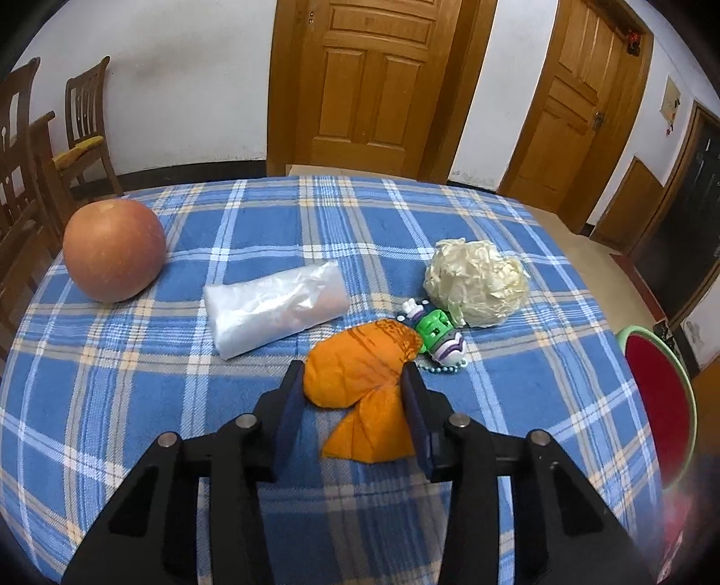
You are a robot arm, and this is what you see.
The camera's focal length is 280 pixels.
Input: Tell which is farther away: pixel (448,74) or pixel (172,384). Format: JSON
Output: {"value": "pixel (448,74)"}
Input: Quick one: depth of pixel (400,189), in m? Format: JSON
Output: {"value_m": 0.27}
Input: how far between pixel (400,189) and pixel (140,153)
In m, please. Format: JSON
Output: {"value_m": 1.66}
